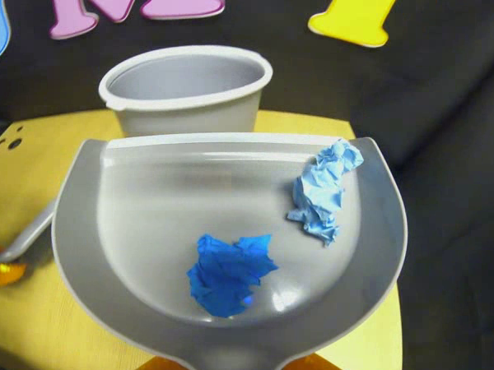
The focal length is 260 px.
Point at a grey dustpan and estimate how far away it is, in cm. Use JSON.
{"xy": [132, 192], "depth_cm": 17.2}
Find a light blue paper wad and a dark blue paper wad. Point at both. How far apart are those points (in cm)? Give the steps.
Light blue paper wad: pixel (323, 191), depth ≈ 16.2 cm
Dark blue paper wad: pixel (230, 272), depth ≈ 15.2 cm
Offset in the image plane ≈ 8.3 cm
Depth offset = 16.2 - 15.2 = 1.0 cm
Straight-line distance = sqrt(offset in the image plane^2 + depth offset^2) = sqrt(8.3^2 + 1.0^2) = 8.4 cm
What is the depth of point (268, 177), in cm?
17.3
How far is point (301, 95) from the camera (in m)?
0.452
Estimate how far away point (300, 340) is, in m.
0.113
